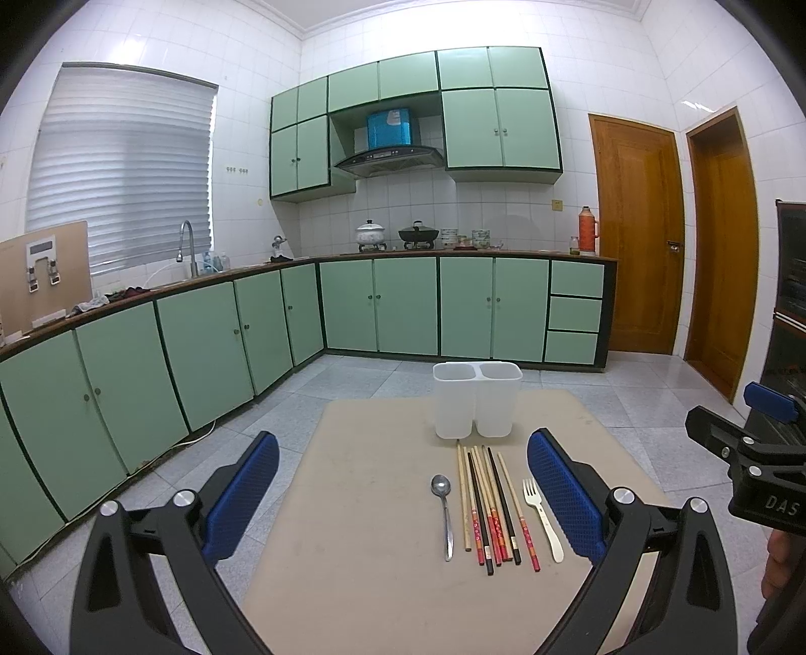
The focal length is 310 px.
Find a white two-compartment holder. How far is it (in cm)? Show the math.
Location: (479, 392)
Opposite edges: (434, 400), (515, 399)
Apparent size = sqrt((515 - 434)**2 + (400 - 399)**2) = 81 px
True size ~ 14.0 cm
Distance = focal length * true size / apparent size = 310 * 14.0 / 81 = 53.6 cm
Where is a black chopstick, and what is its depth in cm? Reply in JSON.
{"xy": [510, 528], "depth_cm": 32.7}
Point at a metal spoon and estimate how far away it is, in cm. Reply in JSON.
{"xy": [441, 485], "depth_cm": 41.8}
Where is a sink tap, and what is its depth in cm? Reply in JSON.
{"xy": [194, 267], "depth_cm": 159.7}
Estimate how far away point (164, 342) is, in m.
1.103
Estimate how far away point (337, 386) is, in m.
1.914
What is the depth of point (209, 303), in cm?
132.7
